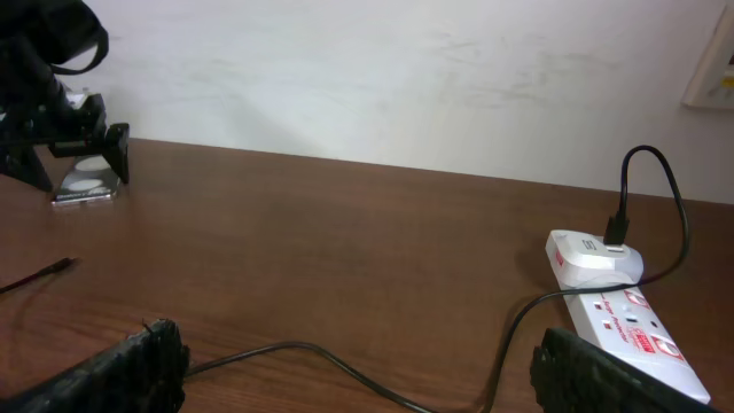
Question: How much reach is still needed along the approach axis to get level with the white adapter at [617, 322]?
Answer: Roughly 16.3 centimetres.

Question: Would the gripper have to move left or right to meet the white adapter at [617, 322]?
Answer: Right, I think.

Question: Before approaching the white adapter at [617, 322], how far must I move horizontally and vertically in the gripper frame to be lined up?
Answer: Shift 20.6 centimetres to the right and 14.1 centimetres down.

